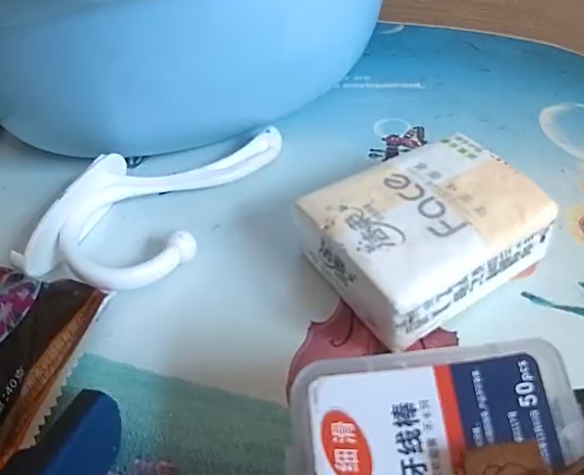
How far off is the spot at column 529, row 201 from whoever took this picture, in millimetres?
I'd estimate 130 millimetres.
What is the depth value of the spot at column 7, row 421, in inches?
The depth is 4.2 inches.
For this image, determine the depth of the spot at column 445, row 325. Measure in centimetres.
Around 13.1 centimetres.
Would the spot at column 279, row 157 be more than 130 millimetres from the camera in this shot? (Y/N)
Y
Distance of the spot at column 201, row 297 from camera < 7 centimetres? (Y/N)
N
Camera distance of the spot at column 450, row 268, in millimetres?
118 millimetres or so.
